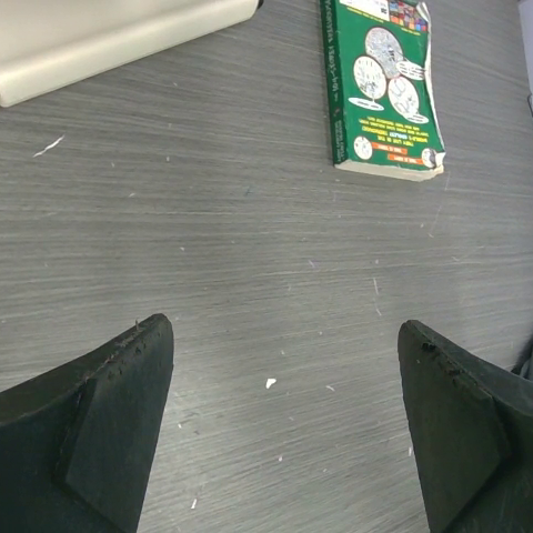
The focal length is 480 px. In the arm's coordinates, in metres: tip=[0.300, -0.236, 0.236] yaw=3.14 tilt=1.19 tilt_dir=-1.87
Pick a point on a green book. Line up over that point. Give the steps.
Green book: pixel (381, 113)
Going straight down, the gripper lands at: (93, 352)
Error right in the image ≈ 0.245 m
Error up in the image ≈ 0.241 m
Image right, in the arm's axes = (cos(yaw), sin(yaw)) = (cos(3.14), sin(3.14)) = (-1.000, 0.002)
Image up, in the arm's axes = (-sin(yaw), cos(yaw)) = (-0.002, -1.000)
Move = error right × image right + error up × image up = 0.245 × (-1.000, 0.002) + 0.241 × (-0.002, -1.000) = (-0.245, -0.241) m
Goal = tip + move = (0.300, -0.236) + (-0.245, -0.241) = (0.055, -0.477) m
Distance to move = √((-0.245)² + (-0.241)²) = 0.344 m
Lined up to begin with (within 0.02 m)? 0.344 ≥ 0.02, so no
